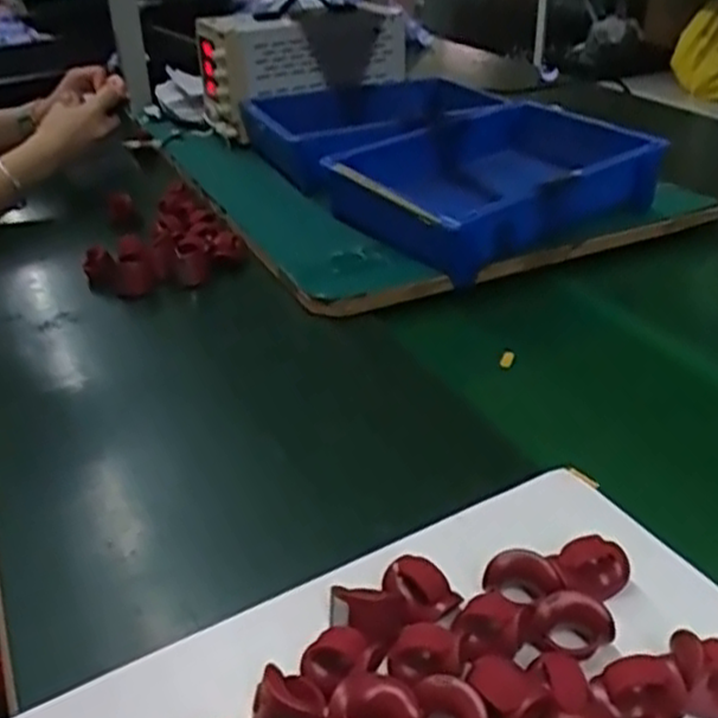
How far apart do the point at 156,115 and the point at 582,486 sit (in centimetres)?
93.5

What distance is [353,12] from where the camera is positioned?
109.0cm

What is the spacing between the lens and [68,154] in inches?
38.24

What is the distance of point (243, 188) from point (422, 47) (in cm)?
74.3

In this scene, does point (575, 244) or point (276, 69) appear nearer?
point (575, 244)

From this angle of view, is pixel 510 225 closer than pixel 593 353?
Yes

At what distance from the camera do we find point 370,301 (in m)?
0.706

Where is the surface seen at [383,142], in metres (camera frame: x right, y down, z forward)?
(0.026, -0.228, 0.862)

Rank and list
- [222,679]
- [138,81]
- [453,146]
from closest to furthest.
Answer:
[222,679] → [453,146] → [138,81]

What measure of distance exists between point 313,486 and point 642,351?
0.378 meters

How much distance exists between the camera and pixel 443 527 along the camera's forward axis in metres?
0.490

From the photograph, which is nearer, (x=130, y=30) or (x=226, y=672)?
(x=226, y=672)

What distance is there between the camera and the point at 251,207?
43.41 inches

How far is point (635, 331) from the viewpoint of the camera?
2.755 ft

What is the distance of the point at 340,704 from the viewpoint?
0.357 meters

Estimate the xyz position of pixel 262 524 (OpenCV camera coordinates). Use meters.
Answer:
(-0.106, 0.181, 0.893)

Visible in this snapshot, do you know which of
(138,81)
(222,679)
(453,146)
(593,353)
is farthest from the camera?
(138,81)

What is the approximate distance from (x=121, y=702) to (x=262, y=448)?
0.440m

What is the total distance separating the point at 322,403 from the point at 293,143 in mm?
289

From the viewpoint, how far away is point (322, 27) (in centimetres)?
105.0

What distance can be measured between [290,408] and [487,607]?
1.489 feet

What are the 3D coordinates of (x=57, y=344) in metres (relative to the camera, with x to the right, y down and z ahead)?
(-0.270, -0.013, 0.732)

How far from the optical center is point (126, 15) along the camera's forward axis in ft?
3.576
